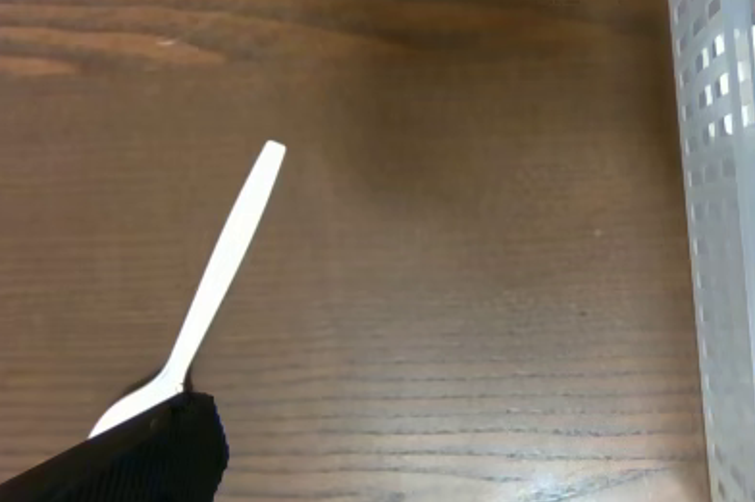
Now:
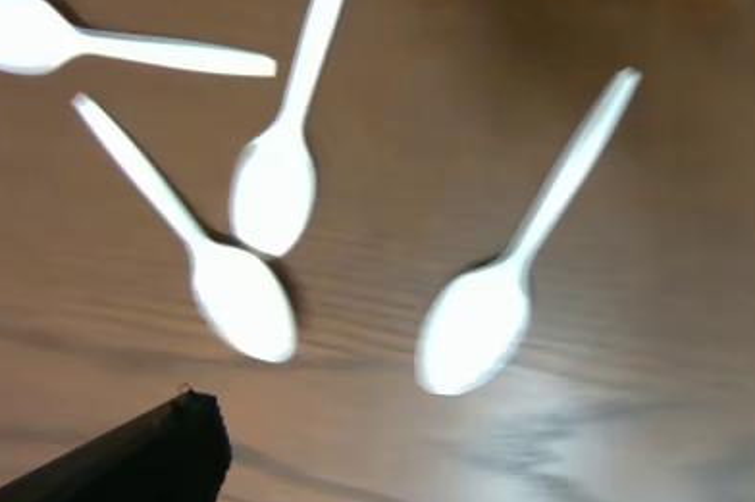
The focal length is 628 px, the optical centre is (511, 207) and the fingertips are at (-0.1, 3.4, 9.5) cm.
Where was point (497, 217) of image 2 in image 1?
[153, 327]
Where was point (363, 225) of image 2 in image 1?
out of view
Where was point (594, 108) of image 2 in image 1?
[244, 191]
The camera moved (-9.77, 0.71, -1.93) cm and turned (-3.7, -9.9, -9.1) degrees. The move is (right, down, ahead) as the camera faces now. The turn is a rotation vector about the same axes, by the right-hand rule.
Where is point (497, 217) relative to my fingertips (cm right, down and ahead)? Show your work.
Same point in image 1: (153, 327)
Lens distortion: small
Corrected for the turn = (153, 327) rotated by (3.7, 9.9, 9.1) degrees = (277, 233)
Parallax in x = 277 - 497 = -220 px
Pixels from centre = 277 - 511 = -234 px
Depth = (focal length · move right - pixels from centre · move ahead) / parallax = (628 · (-9.77) - (-234) · (-1.93)) / (-220) = (-6135.56 - 451.62) / (-220) = -6587.18 / (-220) = 29.9 cm
Right of the camera = (x - centre x) · depth / focal length = (497 - 511) · 29.9 / 628 = -0.7 cm
Down from the camera = (y - centre y) · depth / focal length = (217 - 207) · 29.9 / 628 = 0.5 cm
From the fingertips = (right, down, depth) - fingertips = (-0.7, 0.5, 29.9) - (-0.1, 3.4, 9.5) = (-0.6, -2.9, 20.4) cm
Is that point where the fingertips would close? no
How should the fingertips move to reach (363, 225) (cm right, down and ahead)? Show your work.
Same point in image 1: out of view, so can't triangulate
Depth ≈ 30.2 cm
Right of the camera = (x - centre x) · depth / focal length = (363 - 511) · 30.2 / 628 = -7.1 cm
Down from the camera = (y - centre y) · depth / focal length = (225 - 207) · 30.2 / 628 = 0.9 cm
From the fingertips = (right, down, depth) - fingertips = (-7.1, 0.9, 30.2) - (-0.1, 3.4, 9.5) = (-7.0, -2.5, 20.7) cm
Is that point where the fingertips would close? no
